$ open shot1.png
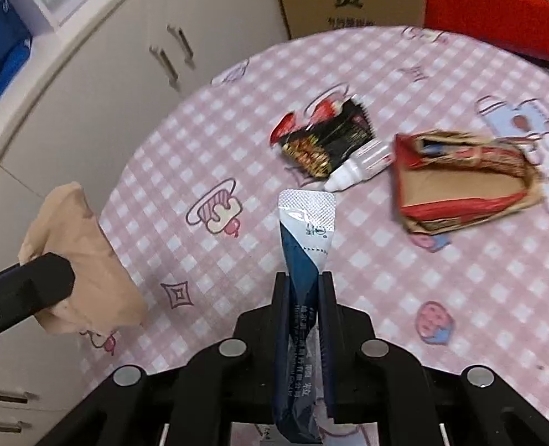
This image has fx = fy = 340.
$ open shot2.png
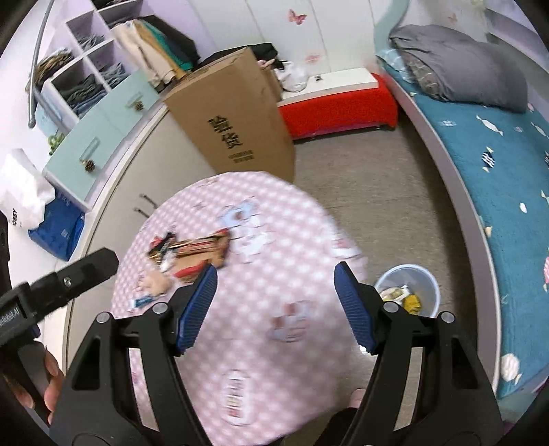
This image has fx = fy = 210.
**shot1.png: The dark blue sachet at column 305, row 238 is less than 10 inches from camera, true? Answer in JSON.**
{"value": true}

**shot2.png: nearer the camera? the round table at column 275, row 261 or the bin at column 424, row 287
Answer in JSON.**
{"value": "round table"}

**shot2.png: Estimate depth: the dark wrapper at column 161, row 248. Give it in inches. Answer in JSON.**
{"value_in": 15.8}

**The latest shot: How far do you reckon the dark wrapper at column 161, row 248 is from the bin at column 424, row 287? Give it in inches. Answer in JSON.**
{"value_in": 33.2}

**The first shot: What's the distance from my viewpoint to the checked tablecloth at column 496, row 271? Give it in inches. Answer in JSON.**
{"value_in": 8.3}

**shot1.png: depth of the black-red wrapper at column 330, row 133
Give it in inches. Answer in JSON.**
{"value_in": 11.0}

